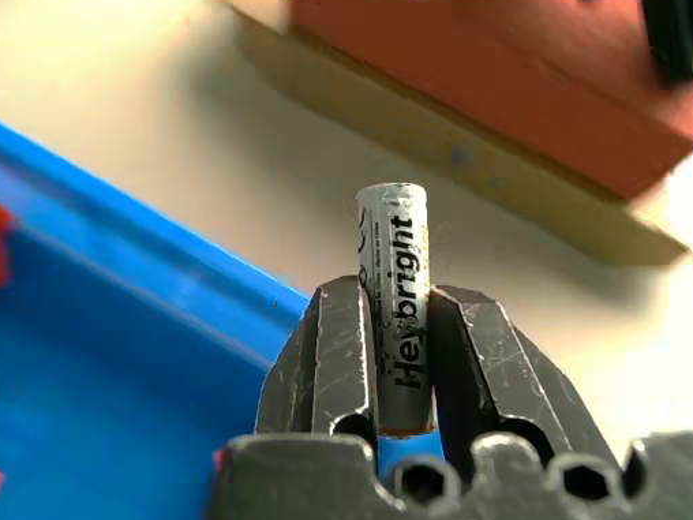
Q: Need to know how much deeper the point at x=119, y=457 is than the point at x=306, y=399. Answer in a sentence.
A: The depth gap between the point at x=306, y=399 and the farther point at x=119, y=457 is 5.8 inches.
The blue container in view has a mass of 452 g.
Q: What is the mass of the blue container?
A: 452 g
Q: How much distance lies between the point at x=119, y=457 and the point at x=377, y=153, point to point? Answer in a sentence.
A: The point at x=377, y=153 lies at a distance from the point at x=119, y=457 of about 8.2 inches.
Q: Not the pixel distance, the real one: how far is the point at x=152, y=6 from the point seen at x=393, y=309? Answer in a sentence.
A: distance from the point at x=152, y=6 to the point seen at x=393, y=309 is roughly 13.4 inches
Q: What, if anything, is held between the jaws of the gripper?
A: A small cylindrical battery
Q: Compute the depth of the point seen at x=393, y=309 in camera coordinates. Answer in a sentence.
A: Looking through the camera, the point seen at x=393, y=309 is about 3.9 inches away.
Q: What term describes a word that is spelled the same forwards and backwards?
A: A palindrome
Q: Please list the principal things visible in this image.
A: The image shows a battery, dark gripper jaws, a blue container, and a reddish-orange object with a tan base on a pale surface.
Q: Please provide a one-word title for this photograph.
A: Grasp
